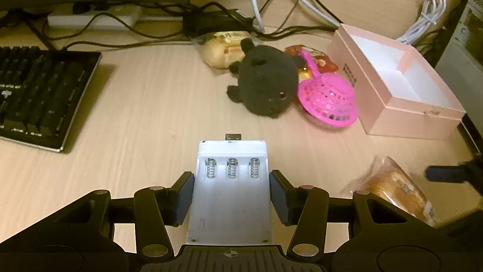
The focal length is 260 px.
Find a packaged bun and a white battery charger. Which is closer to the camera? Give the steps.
Packaged bun: at (221, 49), depth: about 32.1 cm
White battery charger: at (231, 190), depth: about 12.6 cm
Depths: 12.6 < 32.1
Closer: white battery charger
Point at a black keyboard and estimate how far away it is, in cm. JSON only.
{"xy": [21, 90], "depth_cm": 21.2}
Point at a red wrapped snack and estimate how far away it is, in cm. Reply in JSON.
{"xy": [323, 61], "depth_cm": 38.2}
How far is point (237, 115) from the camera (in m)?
0.288
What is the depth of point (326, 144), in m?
0.280
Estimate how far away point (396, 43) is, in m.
0.415
